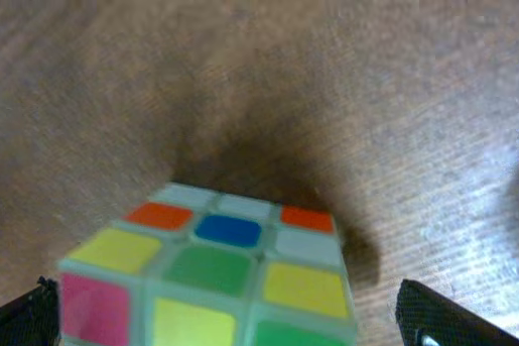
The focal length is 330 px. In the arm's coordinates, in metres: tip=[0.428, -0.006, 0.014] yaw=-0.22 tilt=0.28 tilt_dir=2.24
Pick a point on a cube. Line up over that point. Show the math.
Cube: pixel (216, 282)
Going straight down, the gripper lands at: (237, 261)
Gap right in the image ≈ 0.005 m (as if seen from straight overhead; perspective puts the point's pixel left of the landing spot)
Gap up in the image ≈ 0.023 m (as if seen from straight overhead; perspective puts the point's pixel below the landing spot)
Image right, in the arm's axes = (cos(yaw), sin(yaw)) = (cos(-0.22), sin(-0.22)) = (0.976, -0.218)
Image up, in the arm's axes = (-sin(yaw), cos(yaw)) = (0.218, 0.976)
Move = gap right · image right + gap up · image up = 0.005 · (0.976, -0.218) + 0.023 · (0.218, 0.976) = (0.010, 0.021) m
Target = tip + move = (0.428, -0.006) + (0.010, 0.021) = (0.438, 0.015) m
Length of the move = √(0.010² + 0.021²) = 0.023 m
Lined up before moving (within 0.02 m)? 0.023 ≥ 0.02, so no
